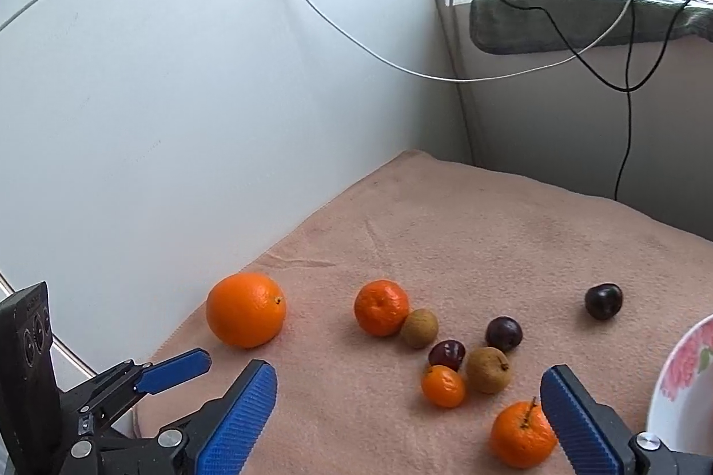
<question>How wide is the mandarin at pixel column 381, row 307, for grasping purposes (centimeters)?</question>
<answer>4.0 cm</answer>
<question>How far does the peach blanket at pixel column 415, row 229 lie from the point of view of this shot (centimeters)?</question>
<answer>34.7 cm</answer>
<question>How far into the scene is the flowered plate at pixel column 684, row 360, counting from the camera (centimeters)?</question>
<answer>15.1 cm</answer>
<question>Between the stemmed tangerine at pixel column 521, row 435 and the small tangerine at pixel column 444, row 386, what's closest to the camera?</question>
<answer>the stemmed tangerine</answer>
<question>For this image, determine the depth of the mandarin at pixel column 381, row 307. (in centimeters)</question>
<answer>25.0 cm</answer>
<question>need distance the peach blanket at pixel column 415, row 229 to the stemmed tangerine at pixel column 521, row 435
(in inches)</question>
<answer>9.1 in</answer>
